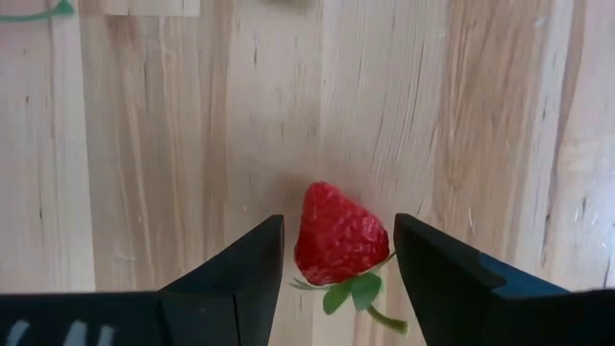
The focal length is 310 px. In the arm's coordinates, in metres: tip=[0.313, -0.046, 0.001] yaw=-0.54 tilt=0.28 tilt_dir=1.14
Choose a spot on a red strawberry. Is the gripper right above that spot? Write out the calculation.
Red strawberry: pixel (342, 243)
Where the gripper would land: (342, 227)
Gap right in the image: about -0.001 m
Gap up in the image: about -0.001 m
Image right, in the arm's axes = (cos(yaw), sin(yaw)) = (cos(-0.54), sin(-0.54)) = (0.858, -0.514)
Image up, in the arm's axes = (-sin(yaw), cos(yaw)) = (0.514, 0.858)
Move = gap right * image right + gap up * image up = -0.001 * (0.858, -0.514) + (-0.001) * (0.514, 0.858) = (-0.001, 0.000) m
Target = tip + move = (0.313, -0.046) + (-0.001, 0.000) = (0.312, -0.046) m
Distance to move = sqrt((-0.001)^2 + 0.000^2) = 0.001 m
Lined up (within 0.02 m)? 0.001 < 0.02, so yes
